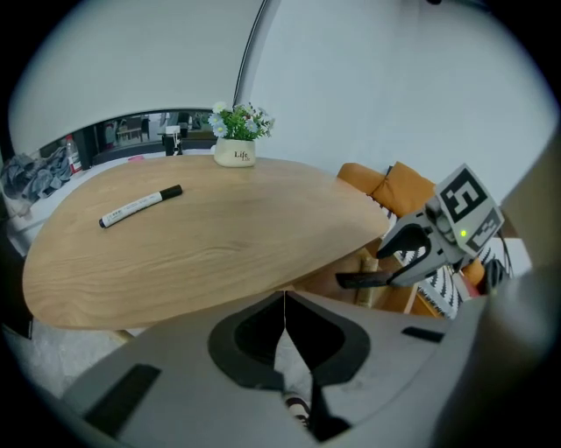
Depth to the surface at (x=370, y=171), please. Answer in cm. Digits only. 66.4
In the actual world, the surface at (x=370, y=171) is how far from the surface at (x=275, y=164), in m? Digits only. 0.576
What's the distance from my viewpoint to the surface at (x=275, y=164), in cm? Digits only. 48.1
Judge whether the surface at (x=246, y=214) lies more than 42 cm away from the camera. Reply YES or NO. NO
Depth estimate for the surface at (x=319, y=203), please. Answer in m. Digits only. 0.302
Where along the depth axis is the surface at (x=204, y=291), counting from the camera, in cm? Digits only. 10.4
